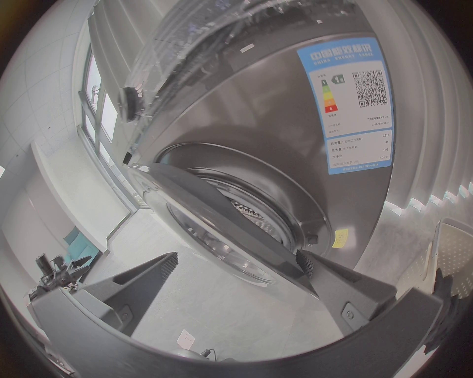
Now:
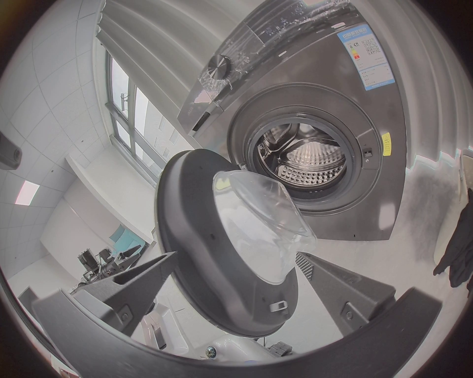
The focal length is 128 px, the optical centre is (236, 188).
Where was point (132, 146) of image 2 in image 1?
[97, 142]
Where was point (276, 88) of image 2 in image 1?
[188, 147]
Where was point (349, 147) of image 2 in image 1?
[288, 231]
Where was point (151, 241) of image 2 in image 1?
[104, 250]
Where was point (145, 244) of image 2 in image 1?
[98, 254]
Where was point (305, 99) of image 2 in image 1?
[227, 168]
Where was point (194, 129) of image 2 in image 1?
[125, 163]
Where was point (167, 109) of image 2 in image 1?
hidden
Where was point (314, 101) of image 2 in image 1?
[240, 173]
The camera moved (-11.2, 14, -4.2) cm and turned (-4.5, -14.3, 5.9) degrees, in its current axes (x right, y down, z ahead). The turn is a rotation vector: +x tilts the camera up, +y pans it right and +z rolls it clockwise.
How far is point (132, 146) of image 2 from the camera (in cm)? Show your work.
Match in image 1: (97, 142)
Lens distortion: too large to triangulate
Depth ≈ 254.5 cm
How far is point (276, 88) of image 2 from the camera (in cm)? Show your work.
Match in image 1: (188, 147)
Lens distortion: too large to triangulate
Depth ≈ 21.5 cm
